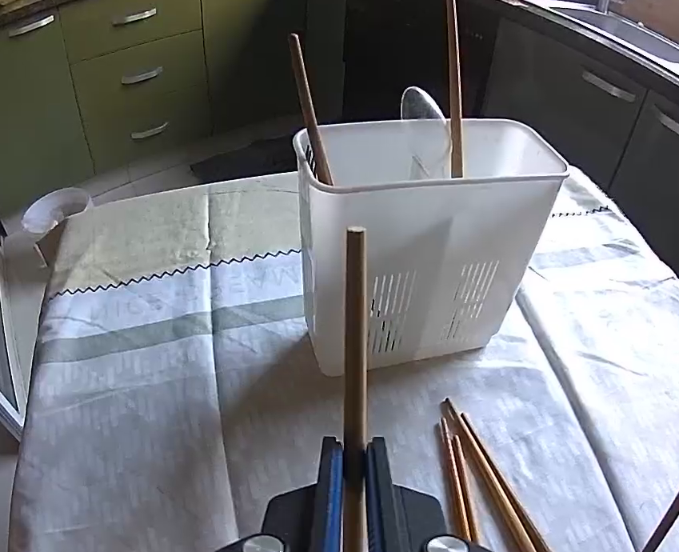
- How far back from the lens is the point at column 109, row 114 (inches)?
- 59.4 inches
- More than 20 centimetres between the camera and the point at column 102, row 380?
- Yep
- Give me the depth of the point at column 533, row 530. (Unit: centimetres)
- 25.0 centimetres
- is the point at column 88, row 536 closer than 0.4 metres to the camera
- Yep
